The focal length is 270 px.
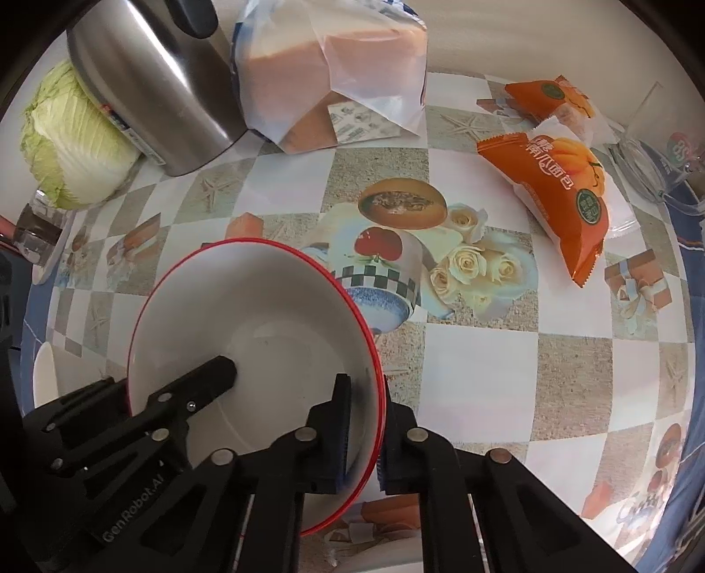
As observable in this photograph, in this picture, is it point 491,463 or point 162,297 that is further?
point 162,297

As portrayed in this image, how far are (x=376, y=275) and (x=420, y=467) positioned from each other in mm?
103

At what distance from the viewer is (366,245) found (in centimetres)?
15.2

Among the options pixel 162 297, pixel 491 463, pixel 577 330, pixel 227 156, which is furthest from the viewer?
pixel 227 156

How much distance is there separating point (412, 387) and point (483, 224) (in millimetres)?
104

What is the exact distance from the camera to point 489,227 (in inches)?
5.71

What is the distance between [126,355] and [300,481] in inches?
7.98

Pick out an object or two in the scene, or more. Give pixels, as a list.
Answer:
- bread loaf (335, 75)

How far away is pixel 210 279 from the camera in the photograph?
11.4cm

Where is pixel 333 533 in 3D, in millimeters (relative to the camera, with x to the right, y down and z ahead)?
(-14, 131, 118)

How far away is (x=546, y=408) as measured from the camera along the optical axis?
0.12m

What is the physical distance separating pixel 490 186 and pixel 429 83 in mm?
138

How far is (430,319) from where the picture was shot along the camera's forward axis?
139 mm

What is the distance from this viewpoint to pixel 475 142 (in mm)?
161

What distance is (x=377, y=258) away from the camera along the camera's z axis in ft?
0.49

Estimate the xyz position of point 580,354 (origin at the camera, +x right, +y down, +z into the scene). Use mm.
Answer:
(134, 26, 121)

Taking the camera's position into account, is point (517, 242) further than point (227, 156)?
No

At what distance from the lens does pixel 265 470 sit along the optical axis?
0.199ft
